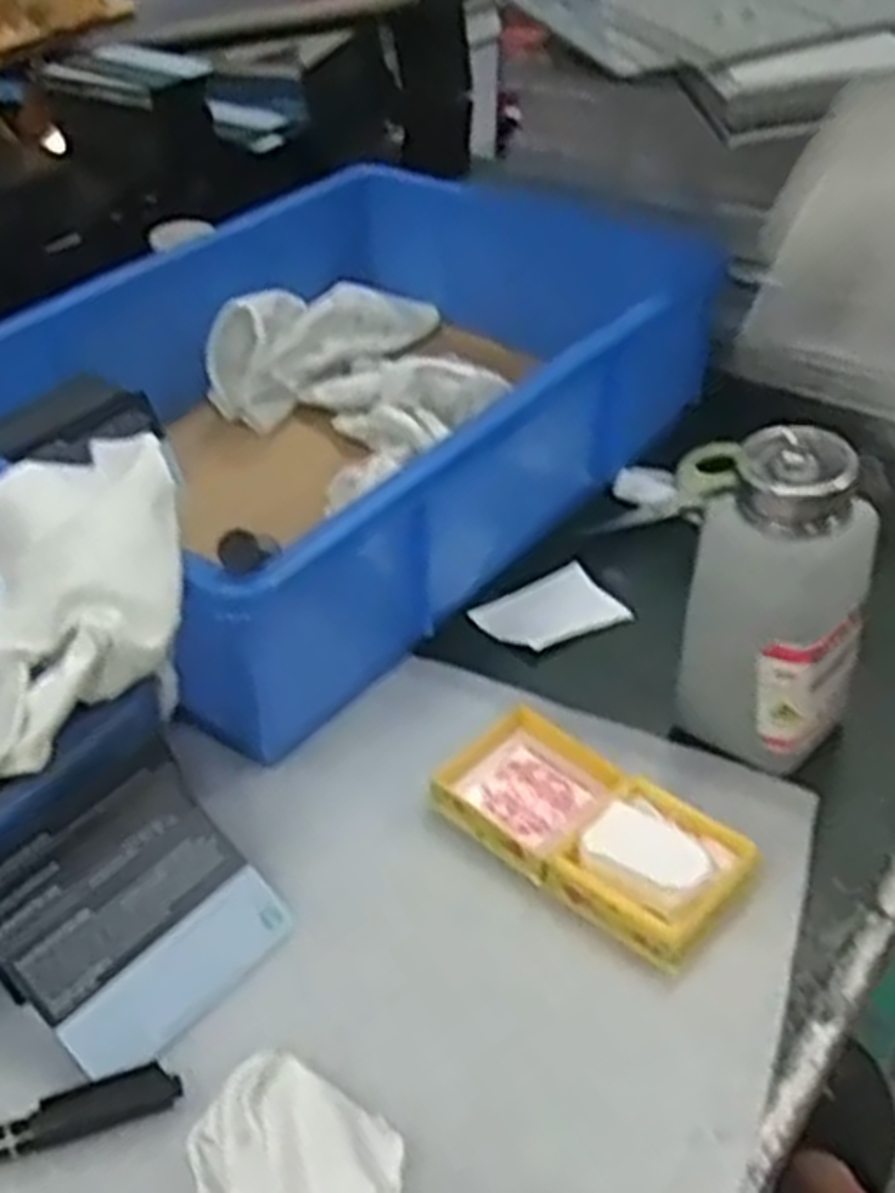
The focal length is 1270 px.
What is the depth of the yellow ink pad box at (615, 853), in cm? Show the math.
Edge pixels: (469, 744), (720, 915)
Real span ≈ 11.0 cm
Apparent span = √((720 − 469)² + (915 − 744)²) = 304 px
Depth = focal length × real span ÷ apparent span = 1270 × 11.0 ÷ 304 = 46.0 cm
